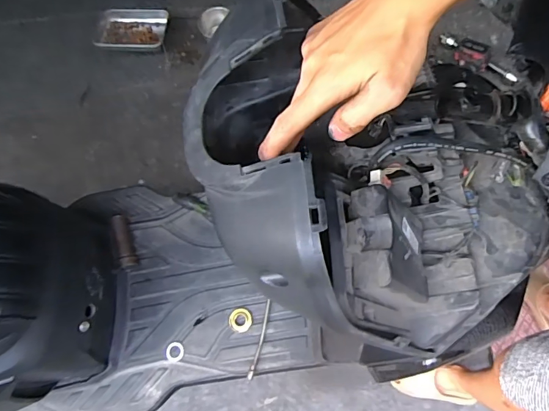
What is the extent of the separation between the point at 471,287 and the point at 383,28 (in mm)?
258

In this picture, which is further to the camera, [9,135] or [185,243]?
[9,135]

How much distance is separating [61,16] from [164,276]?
1243mm

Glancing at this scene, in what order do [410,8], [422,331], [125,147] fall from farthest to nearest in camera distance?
[125,147] > [422,331] > [410,8]

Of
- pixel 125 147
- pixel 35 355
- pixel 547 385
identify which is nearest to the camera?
pixel 547 385

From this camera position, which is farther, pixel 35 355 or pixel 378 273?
pixel 35 355

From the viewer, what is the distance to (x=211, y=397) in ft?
3.901

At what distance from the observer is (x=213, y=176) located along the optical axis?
314 mm

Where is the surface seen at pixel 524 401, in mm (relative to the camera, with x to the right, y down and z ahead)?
(381, 299, 617)

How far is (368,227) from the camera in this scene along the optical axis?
34.0cm

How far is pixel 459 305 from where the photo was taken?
39.5cm

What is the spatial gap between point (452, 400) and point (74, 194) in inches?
51.82

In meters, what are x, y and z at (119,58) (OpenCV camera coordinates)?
(-0.550, -0.524, 1.540)

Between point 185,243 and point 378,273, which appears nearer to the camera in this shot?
point 378,273

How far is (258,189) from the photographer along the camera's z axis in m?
0.290

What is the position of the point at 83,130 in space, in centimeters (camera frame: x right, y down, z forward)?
(-65.2, -25.8, 149.0)

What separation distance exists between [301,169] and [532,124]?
261mm

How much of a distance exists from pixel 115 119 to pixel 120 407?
3.154ft

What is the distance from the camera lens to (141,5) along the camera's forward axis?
1534mm

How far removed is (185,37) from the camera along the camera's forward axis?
59.41 inches

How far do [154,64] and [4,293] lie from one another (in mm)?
1105

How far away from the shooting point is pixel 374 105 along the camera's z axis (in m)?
0.295

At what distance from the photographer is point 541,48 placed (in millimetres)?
396
